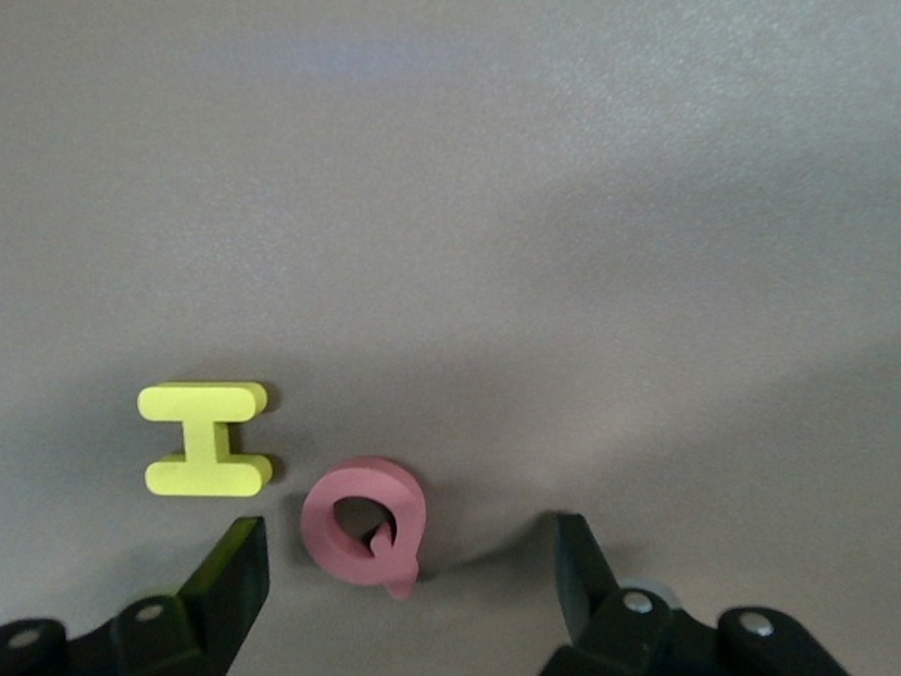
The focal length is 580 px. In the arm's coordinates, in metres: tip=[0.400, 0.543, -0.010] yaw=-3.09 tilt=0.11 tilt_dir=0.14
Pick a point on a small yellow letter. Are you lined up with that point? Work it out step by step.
Small yellow letter: pixel (205, 470)
Going straight down, the gripper lands at: (411, 530)
Gap right in the picture ≈ -0.051 m
Gap up in the picture ≈ 0.024 m
Picture right, in the arm's axes = (cos(yaw), sin(yaw)) = (cos(-3.09), sin(-3.09)) = (-0.999, -0.052)
Picture up, in the arm's axes = (-sin(yaw), cos(yaw)) = (0.052, -0.999)
Move = gap right * picture right + gap up * picture up = -0.051 * (-0.999, -0.052) + 0.024 * (0.052, -0.999) = (0.052, -0.021) m
Target = tip + move = (0.400, 0.543) + (0.052, -0.021) = (0.452, 0.522) m
Distance to move = sqrt(0.052^2 + (-0.021)^2) = 0.056 m
Lined up (within 0.02 m)? 0.056 >= 0.02, so no
